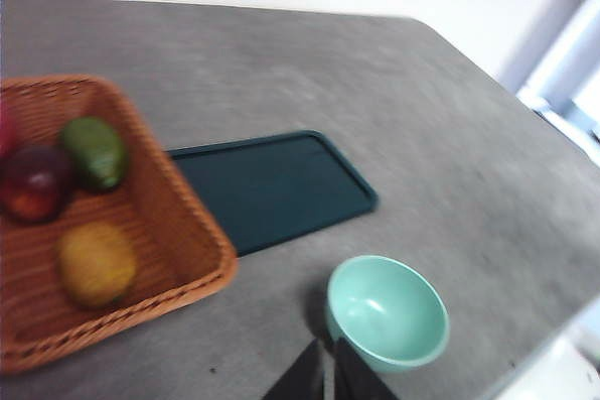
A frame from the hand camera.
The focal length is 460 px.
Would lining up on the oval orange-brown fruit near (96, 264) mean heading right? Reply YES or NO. NO
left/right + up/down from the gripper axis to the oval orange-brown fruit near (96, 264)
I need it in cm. left: 18.1 centimetres / down: 6.9 centimetres
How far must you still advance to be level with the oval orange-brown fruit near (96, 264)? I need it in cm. 22.0 centimetres
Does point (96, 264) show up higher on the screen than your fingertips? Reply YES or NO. YES
